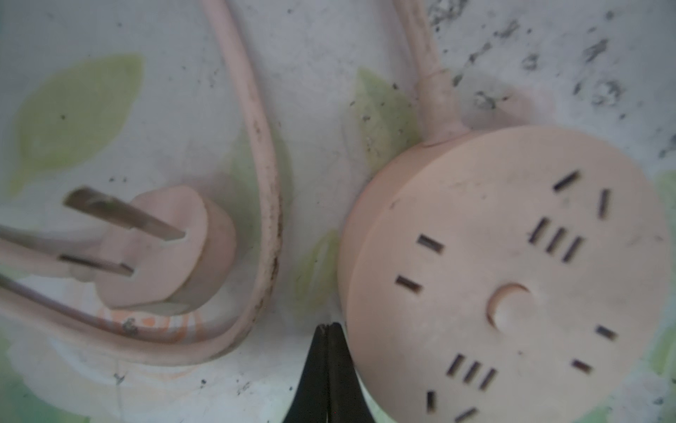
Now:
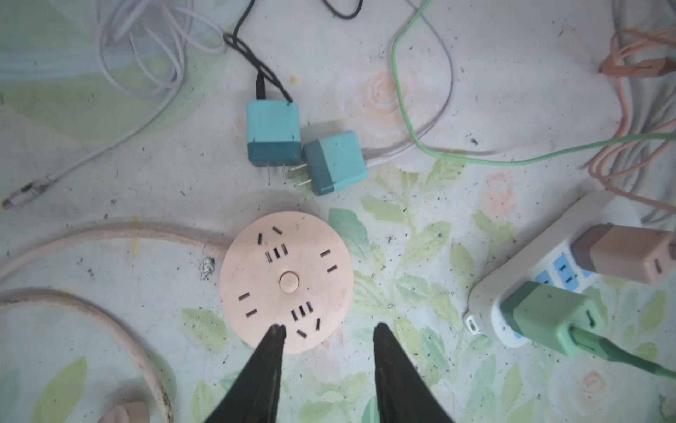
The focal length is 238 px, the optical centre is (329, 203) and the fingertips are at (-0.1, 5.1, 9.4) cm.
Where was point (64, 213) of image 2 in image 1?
out of view
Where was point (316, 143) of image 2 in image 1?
out of view
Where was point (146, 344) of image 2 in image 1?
[267, 103]
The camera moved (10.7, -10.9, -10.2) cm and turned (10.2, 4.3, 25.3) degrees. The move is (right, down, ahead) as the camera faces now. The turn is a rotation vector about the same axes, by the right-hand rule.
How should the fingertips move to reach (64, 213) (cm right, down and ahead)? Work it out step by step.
Match in image 1: out of view, so can't triangulate
Depth ≈ 18.1 cm
Right of the camera ≈ -20.3 cm
Down from the camera ≈ 0.7 cm
From the fingertips = (right, down, depth) - fingertips = (-20.3, 0.7, 18.1) - (-0.1, 5.1, 9.4) = (-20.2, -4.4, 8.7) cm
Between the fingers? no
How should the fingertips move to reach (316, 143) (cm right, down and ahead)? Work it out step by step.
Match in image 1: out of view, so can't triangulate
Depth ≈ 18.8 cm
Right of the camera ≈ -1.0 cm
Down from the camera ≈ -4.4 cm
From the fingertips = (right, down, depth) - fingertips = (-1.0, -4.4, 18.8) - (-0.1, 5.1, 9.4) = (-0.9, -9.5, 9.4) cm
Between the fingers? no
